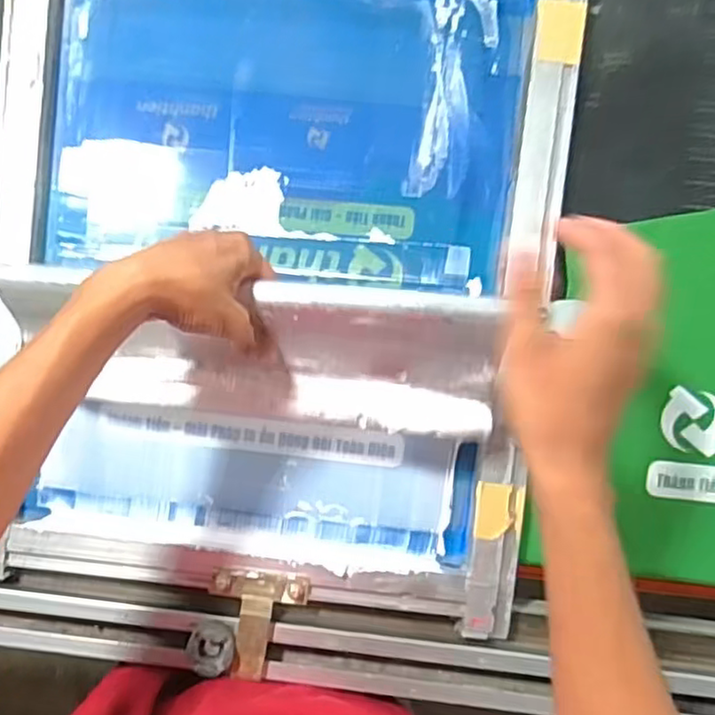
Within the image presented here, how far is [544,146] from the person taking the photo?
0.589 metres

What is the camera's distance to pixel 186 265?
0.381 m

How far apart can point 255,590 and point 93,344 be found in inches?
11.48

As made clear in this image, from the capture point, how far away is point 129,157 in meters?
0.586

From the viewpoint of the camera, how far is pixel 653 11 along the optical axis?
63.8 cm

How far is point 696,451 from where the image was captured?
612 mm

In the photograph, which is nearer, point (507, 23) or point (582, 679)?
point (582, 679)

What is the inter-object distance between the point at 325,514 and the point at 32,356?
0.319 metres

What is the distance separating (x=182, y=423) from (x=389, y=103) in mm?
330

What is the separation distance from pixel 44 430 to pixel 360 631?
36.3 cm

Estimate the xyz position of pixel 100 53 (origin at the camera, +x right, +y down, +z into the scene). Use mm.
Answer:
(-230, -268, 587)

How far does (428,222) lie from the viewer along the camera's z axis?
1.965 ft

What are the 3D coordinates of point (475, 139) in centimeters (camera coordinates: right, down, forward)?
(9.5, -18.3, 61.0)

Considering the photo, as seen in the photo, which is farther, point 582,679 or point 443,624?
point 443,624

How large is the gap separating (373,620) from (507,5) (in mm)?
539

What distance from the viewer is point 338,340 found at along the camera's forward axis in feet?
1.552

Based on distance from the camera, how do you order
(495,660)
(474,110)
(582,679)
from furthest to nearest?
(474,110), (495,660), (582,679)

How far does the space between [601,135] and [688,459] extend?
0.290 meters

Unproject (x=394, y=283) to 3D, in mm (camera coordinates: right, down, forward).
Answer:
(28, -62, 595)

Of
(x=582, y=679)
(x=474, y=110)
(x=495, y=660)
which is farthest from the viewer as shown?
(x=474, y=110)

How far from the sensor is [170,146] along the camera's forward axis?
58.9 centimetres

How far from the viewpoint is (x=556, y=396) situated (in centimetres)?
38.4

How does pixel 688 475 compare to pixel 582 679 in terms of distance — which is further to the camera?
pixel 688 475
